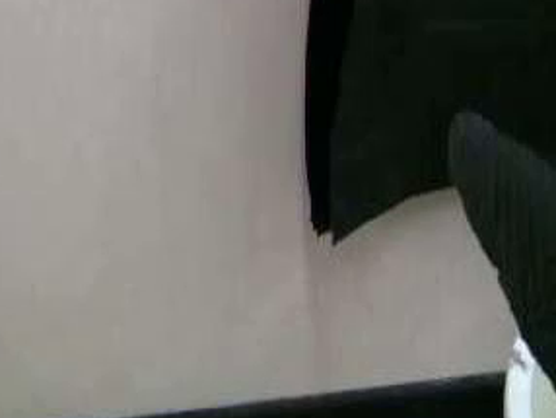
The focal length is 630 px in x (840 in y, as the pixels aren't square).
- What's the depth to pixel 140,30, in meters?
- 0.468 meters
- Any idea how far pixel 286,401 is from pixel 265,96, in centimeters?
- 23.8 centimeters
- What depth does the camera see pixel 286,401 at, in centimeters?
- 62.9 centimeters
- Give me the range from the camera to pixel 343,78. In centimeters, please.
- 44.9 centimeters
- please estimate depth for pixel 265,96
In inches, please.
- 20.1 inches
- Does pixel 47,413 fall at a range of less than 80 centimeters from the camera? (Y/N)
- Y
